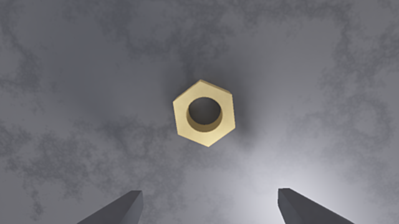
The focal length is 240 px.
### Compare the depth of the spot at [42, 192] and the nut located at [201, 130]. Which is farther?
The spot at [42, 192]

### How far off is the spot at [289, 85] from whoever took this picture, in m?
Approx. 0.143 metres

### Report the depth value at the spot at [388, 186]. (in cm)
Approx. 15.4 centimetres

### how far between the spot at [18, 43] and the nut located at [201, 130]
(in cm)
Approx. 12.2 centimetres

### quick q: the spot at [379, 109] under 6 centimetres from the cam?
No

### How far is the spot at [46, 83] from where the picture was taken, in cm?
Approx. 14.7 centimetres

